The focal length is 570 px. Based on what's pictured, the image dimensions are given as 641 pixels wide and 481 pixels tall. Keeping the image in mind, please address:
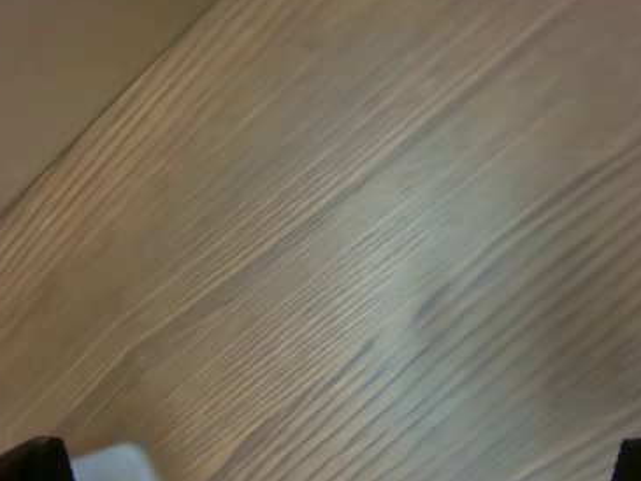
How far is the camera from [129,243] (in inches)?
16.65

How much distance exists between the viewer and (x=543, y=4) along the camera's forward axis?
0.345 m

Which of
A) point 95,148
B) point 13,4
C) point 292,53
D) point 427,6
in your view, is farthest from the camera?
point 95,148

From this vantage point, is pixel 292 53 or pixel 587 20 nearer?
pixel 587 20

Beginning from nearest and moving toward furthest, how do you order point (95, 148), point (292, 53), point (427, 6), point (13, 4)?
point (13, 4), point (427, 6), point (292, 53), point (95, 148)

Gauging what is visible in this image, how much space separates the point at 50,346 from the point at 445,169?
1.066 feet

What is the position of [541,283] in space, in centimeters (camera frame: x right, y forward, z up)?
(13.3, 33.9, -2.6)

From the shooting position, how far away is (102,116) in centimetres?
43.4

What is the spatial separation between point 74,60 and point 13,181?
118 millimetres

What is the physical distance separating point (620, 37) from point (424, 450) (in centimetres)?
27.6

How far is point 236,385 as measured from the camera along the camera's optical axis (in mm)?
394

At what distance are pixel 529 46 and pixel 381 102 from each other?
0.095 metres

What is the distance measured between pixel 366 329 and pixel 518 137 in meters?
0.153

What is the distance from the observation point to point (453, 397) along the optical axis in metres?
0.351

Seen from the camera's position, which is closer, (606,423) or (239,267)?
(606,423)

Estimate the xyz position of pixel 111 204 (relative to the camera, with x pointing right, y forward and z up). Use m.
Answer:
(-0.155, 0.429, 0.026)

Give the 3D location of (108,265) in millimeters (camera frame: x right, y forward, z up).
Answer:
(-158, 428, -19)

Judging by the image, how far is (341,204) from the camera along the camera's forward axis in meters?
0.377

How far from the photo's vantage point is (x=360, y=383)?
0.368 m

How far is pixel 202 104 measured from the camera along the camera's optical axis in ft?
1.344

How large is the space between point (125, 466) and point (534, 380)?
11.64 inches

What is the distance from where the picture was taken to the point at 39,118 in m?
0.401

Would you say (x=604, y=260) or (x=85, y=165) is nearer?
(x=604, y=260)
